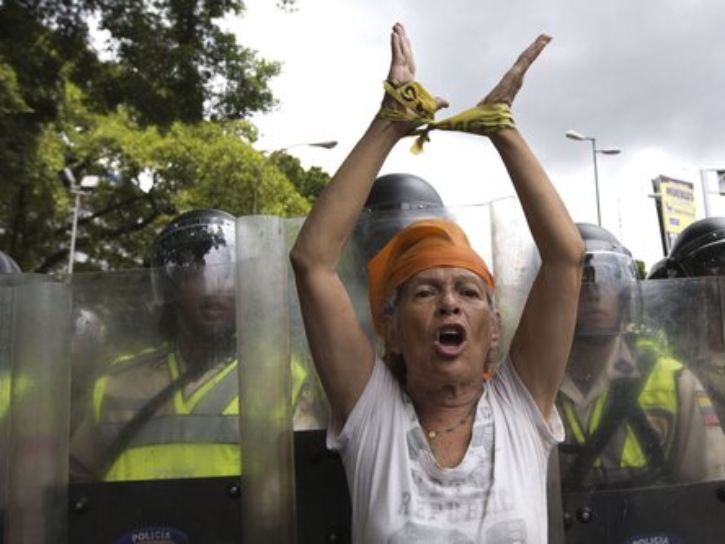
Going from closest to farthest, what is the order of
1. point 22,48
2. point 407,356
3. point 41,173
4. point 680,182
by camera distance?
point 407,356 < point 22,48 < point 41,173 < point 680,182

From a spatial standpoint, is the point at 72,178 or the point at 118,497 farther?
the point at 72,178

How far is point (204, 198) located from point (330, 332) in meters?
17.5

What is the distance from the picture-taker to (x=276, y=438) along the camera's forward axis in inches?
89.0

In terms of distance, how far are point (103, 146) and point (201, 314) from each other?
18.7m

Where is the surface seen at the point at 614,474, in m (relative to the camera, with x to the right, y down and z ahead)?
(0.77, 0.62, 2.40)

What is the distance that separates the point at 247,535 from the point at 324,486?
260 mm

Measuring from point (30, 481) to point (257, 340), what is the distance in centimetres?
70

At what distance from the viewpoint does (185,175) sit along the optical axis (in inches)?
785

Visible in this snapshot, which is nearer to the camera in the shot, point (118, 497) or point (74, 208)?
point (118, 497)

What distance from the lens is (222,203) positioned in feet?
62.8

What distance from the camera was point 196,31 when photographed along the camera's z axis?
8895mm

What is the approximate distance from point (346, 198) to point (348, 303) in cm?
28

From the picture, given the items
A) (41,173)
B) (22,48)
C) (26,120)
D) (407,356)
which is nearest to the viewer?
(407,356)

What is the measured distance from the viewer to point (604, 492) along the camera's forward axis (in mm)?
2334

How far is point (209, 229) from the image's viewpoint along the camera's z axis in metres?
3.11

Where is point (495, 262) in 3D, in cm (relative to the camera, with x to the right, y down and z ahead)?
(41, -3, 248)

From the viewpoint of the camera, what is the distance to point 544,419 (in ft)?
7.05

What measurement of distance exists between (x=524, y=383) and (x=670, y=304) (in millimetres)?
600

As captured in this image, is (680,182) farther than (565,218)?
Yes

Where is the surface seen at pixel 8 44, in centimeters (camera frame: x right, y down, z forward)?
(-373, -240, 883)

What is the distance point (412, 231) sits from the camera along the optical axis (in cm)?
229

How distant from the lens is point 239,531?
2292mm
